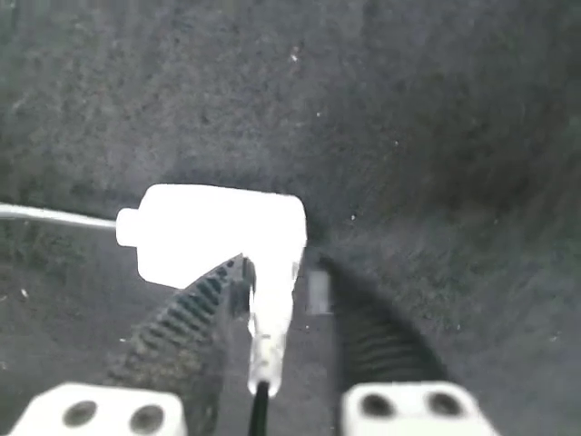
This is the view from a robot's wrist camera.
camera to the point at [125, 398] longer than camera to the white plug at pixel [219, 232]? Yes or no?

No.

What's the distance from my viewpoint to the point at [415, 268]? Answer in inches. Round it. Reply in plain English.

Around 6 inches.

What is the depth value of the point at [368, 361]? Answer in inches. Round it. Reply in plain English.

About 3 inches from the camera.

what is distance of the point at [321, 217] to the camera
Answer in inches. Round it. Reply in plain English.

Depth: 5 inches.

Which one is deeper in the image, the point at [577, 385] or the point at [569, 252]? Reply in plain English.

It would be the point at [577, 385].

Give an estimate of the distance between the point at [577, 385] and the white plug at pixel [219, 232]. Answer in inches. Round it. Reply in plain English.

roughly 7 inches

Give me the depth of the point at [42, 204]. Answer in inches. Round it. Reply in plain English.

Around 5 inches.

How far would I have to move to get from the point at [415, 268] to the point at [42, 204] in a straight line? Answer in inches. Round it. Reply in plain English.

That's roughly 5 inches.

